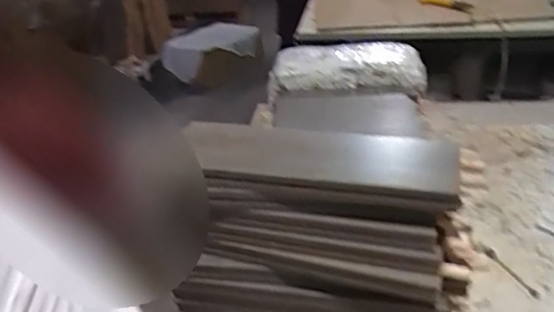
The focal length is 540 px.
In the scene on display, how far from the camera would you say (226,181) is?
36.9 cm

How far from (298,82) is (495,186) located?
0.359 meters

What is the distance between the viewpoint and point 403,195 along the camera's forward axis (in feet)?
1.089

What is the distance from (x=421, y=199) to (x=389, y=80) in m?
0.573

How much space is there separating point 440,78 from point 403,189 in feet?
5.960

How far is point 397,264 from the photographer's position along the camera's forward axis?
1.155ft

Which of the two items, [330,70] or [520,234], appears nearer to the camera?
[520,234]

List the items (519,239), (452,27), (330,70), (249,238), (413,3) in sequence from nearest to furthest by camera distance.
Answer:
(249,238)
(519,239)
(330,70)
(452,27)
(413,3)

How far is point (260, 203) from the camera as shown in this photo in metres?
0.367

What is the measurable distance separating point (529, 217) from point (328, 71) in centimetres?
40.2

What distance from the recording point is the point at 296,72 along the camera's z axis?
915 mm

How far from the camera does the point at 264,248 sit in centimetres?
38.5

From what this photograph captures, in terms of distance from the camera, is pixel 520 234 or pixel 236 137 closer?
pixel 236 137

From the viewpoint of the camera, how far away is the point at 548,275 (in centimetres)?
55.4

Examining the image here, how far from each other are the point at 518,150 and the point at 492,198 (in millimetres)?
149

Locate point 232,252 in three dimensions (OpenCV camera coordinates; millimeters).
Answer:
(-32, 71, 397)

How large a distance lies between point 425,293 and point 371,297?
0.130 feet

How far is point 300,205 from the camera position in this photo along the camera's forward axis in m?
0.360

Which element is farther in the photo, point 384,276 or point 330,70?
point 330,70

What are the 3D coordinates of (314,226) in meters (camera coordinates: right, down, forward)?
(0.025, 0.047, 0.364)

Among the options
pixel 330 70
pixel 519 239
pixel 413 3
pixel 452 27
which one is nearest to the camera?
pixel 519 239

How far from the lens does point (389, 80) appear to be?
87.5cm

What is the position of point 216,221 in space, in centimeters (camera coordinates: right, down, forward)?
(-4.4, 4.8, 39.1)
